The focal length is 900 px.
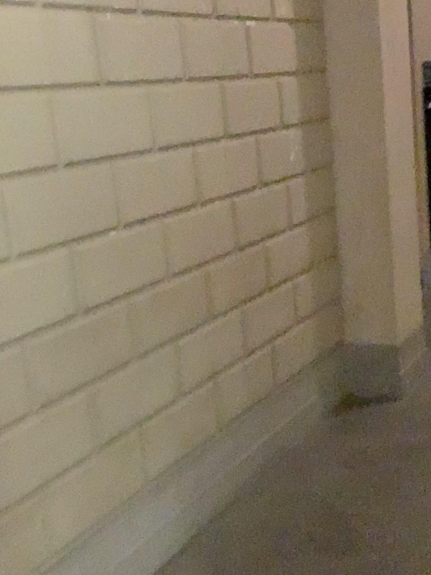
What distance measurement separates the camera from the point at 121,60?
3636 millimetres

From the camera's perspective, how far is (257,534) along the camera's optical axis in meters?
4.11

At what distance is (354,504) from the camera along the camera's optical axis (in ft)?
14.2

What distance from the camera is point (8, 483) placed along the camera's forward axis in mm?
3087

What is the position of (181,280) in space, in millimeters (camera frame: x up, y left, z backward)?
(33, 156, -4095)

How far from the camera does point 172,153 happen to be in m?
4.00

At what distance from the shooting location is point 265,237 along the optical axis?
4869mm

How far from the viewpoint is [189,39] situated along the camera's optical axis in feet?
13.5

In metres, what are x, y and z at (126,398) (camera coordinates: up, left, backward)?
(-0.46, 0.37, -3.72)

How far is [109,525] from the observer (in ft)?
12.0

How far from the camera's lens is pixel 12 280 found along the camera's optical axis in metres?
3.08

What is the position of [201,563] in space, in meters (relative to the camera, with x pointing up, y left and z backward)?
(-1.19, 0.06, -3.89)
